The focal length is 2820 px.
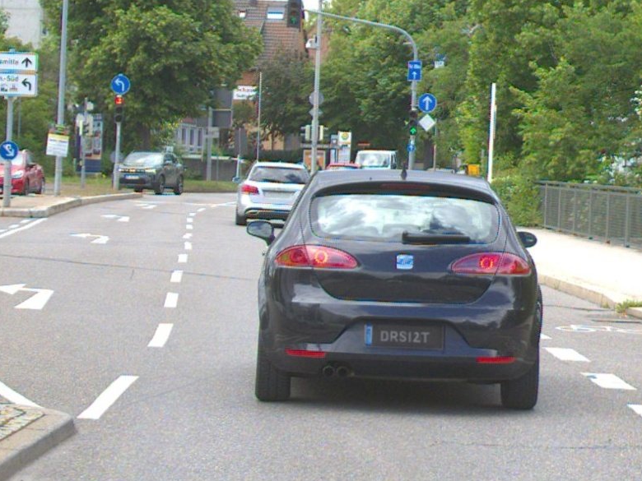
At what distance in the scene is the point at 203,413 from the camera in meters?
16.5

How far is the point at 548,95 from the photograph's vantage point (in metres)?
65.7

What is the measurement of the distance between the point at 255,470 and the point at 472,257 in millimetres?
2882

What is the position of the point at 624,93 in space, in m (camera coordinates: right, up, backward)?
(7.07, 3.41, -65.42)

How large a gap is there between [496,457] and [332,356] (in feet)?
6.23

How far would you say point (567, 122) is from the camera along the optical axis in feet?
215

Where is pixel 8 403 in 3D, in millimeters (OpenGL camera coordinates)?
(-1795, -931, -16373)

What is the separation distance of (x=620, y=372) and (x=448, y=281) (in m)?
5.52

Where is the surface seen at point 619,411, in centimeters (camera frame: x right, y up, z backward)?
(186, -106, -1756)

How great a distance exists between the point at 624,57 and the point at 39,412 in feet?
162

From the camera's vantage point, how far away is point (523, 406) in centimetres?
1613

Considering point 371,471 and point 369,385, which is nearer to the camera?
point 371,471

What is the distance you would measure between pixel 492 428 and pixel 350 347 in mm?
930

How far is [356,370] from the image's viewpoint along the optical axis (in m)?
16.7

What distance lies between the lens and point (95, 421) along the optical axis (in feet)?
50.7

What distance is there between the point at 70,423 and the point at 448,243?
2678mm

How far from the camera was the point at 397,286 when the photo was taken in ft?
52.7

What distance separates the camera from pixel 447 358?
16084mm

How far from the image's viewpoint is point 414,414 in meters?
16.7
